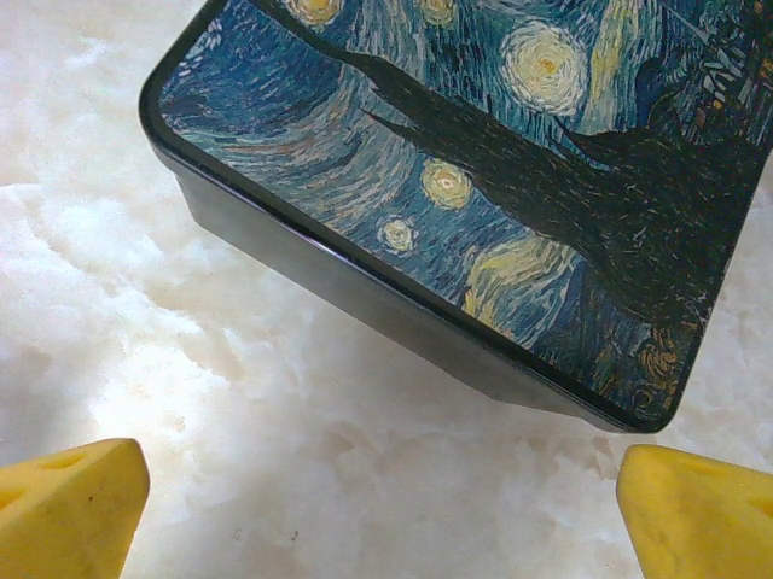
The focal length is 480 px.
From the fingertips, the distance to the dark-blue painted box @ x=482, y=182 comes to 85 mm.
